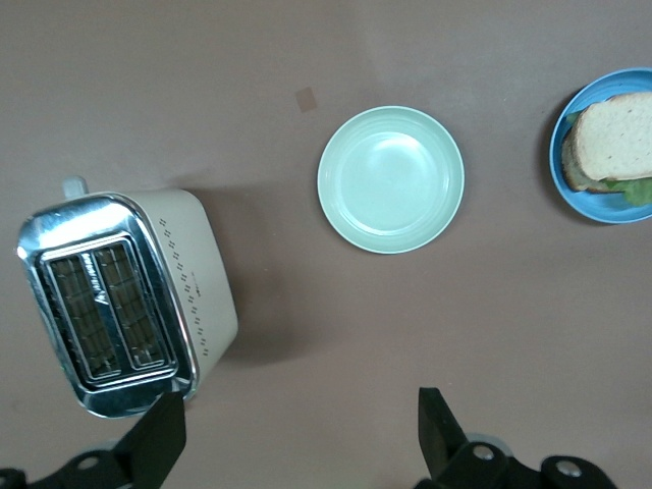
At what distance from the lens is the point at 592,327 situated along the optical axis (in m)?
0.580

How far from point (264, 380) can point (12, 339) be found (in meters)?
0.414

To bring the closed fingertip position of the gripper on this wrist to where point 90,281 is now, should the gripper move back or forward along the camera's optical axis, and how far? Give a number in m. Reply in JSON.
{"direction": "forward", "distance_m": 0.250}

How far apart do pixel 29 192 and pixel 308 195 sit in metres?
0.425

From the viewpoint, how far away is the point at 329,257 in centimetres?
58.4

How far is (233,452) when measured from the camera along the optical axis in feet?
2.132

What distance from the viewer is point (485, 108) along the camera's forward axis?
1.765 ft

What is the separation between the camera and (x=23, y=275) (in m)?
0.614

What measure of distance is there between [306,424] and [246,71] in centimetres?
54.1

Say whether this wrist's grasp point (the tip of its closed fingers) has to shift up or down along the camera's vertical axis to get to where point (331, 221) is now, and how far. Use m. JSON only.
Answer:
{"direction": "up", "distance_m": 0.100}

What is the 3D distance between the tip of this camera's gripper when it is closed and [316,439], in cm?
53.4

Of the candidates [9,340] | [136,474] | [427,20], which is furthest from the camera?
[9,340]

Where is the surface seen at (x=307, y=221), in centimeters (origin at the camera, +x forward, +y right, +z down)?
(57.7, -3.2, -3.9)

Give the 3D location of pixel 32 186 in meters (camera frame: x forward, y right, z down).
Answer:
(0.591, -0.449, -0.093)

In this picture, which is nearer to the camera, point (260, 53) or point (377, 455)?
point (260, 53)

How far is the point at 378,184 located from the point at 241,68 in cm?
24.9

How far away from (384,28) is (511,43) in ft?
0.561

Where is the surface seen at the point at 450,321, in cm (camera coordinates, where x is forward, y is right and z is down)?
(59.1, 18.2, 10.9)

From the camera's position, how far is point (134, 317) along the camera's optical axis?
445 mm

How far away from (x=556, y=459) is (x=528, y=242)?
1.712 ft

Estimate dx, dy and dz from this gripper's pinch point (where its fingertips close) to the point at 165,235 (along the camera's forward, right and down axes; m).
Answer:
(0.269, -0.170, -0.076)

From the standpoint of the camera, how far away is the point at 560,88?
1.738 ft

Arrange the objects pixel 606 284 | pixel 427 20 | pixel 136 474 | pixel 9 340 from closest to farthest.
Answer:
pixel 136 474
pixel 427 20
pixel 606 284
pixel 9 340

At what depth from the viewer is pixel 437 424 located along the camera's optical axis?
12.2 cm

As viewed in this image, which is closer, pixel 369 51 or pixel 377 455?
pixel 369 51

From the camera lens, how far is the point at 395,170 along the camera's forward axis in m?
0.551

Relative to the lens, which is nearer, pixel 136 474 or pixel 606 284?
pixel 136 474
